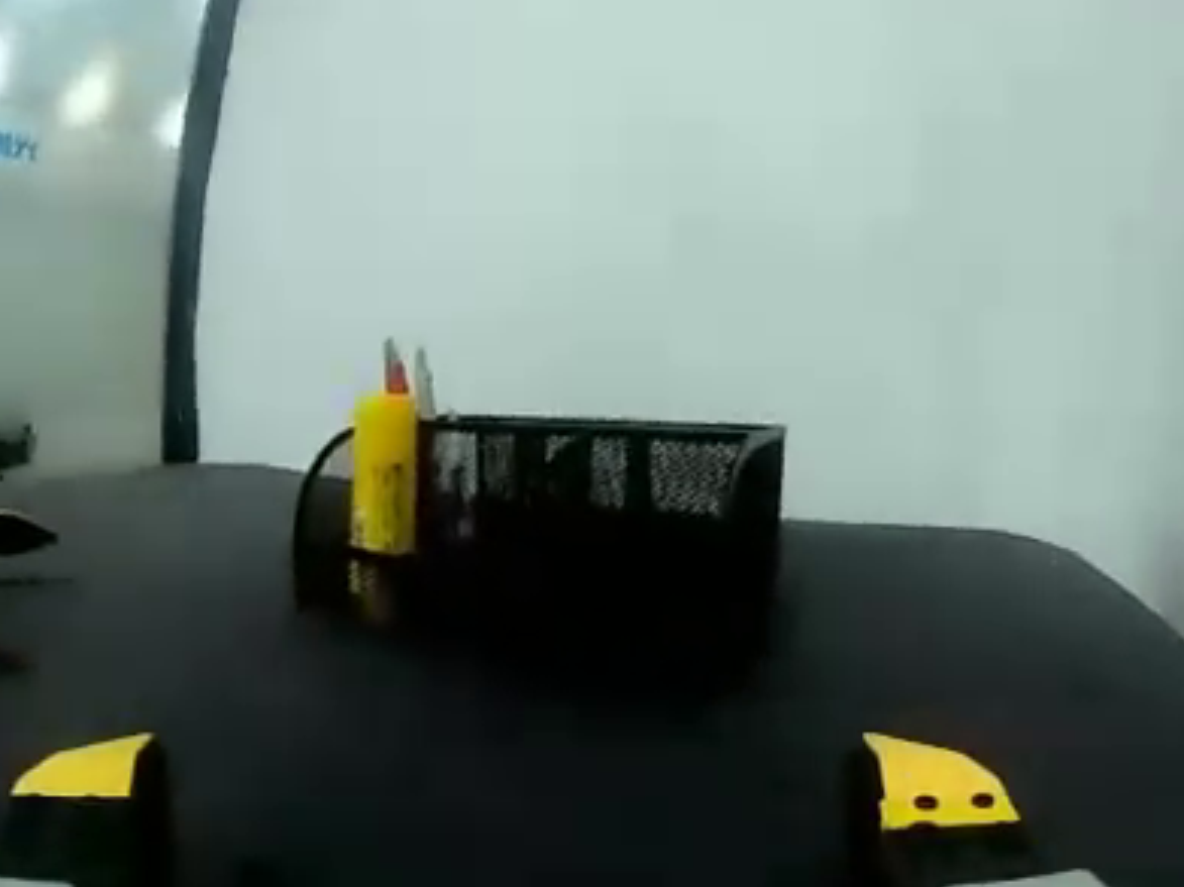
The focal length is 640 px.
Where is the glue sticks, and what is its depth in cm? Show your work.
Location: (383, 494)
Edges: (382, 555), (386, 389)
Apparent span = √((386 - 382)² + (555 - 389)²) = 166 px
Physical span ≈ 9.0 cm
Depth = focal length × physical span / apparent span = 640 × 9.0 / 166 = 34.7 cm
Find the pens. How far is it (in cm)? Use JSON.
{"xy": [398, 370], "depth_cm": 37.4}
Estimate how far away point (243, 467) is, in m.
0.96
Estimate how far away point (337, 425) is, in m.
0.88
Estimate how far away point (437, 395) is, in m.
0.79
